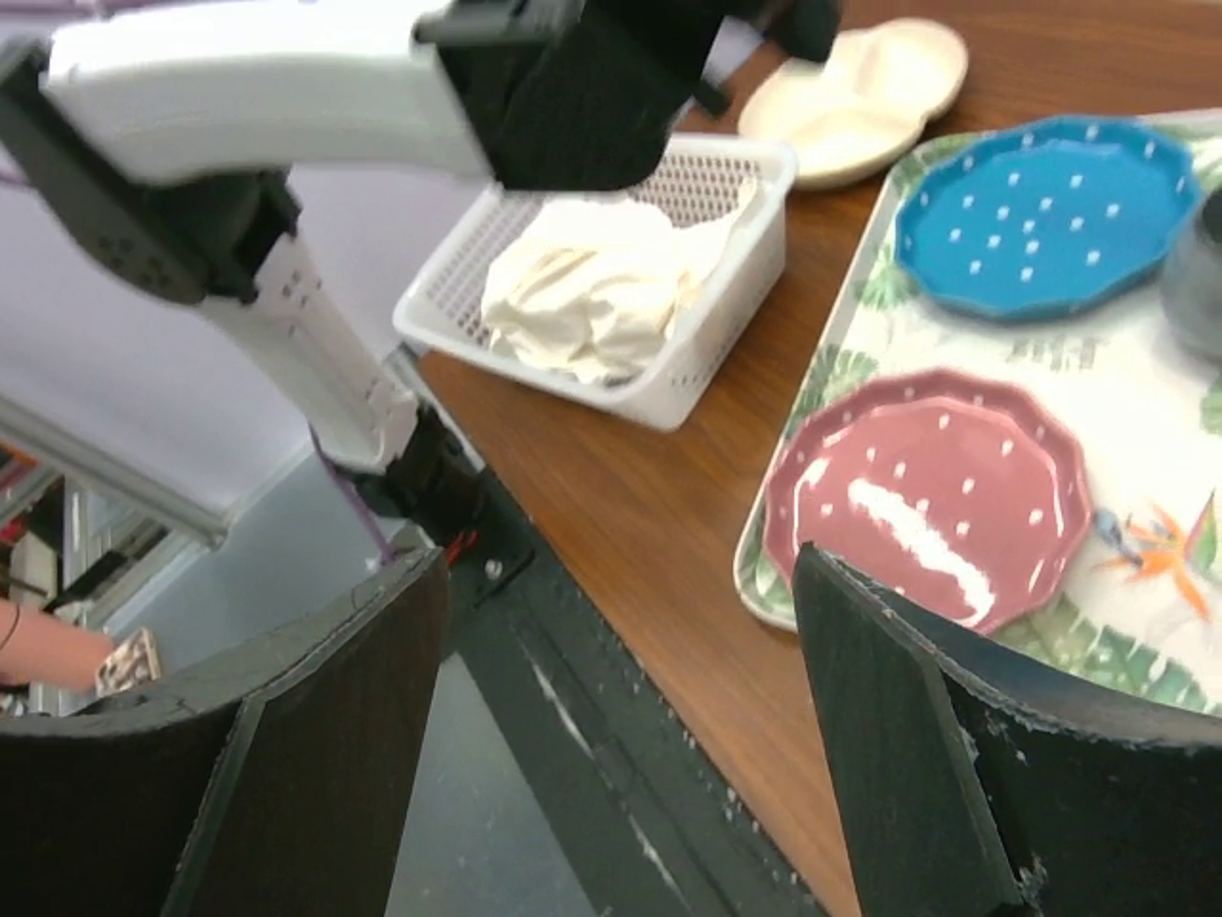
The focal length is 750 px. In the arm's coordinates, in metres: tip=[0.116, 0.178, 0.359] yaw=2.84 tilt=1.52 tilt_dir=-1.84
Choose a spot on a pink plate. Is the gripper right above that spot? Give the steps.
Pink plate: at (936, 478)
Going straight down, the gripper lands at: (922, 842)
Error right in the image ≈ 0.058 m
Error up in the image ≈ 0.209 m
Image right, in the arm's axes = (cos(yaw), sin(yaw)) = (cos(2.84), sin(2.84)) = (-0.955, 0.297)
Image up, in the arm's axes = (-sin(yaw), cos(yaw)) = (-0.297, -0.955)
Move = error right × image right + error up × image up = 0.058 × (-0.955, 0.297) + 0.209 × (-0.297, -0.955) = (-0.117, -0.182) m
New position = tip + move = (0.116, 0.178) + (-0.117, -0.182) = (-0.001, -0.004) m
Distance to move = √((-0.117)² + (-0.182)²) = 0.216 m
Lined up (within 0.02 m)? 0.216 ≥ 0.02, so no
